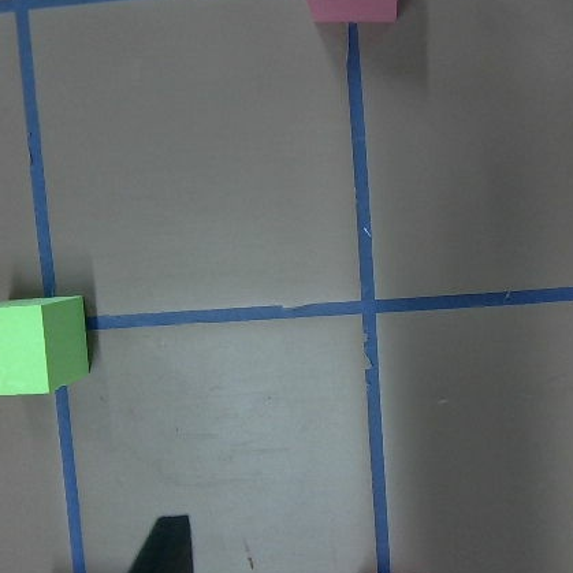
What is the fingertip distance to the block seen at (22, 348)?
1) 0.206 meters
2) 0.966 meters
3) 0.577 meters
4) 0.345 meters

4)

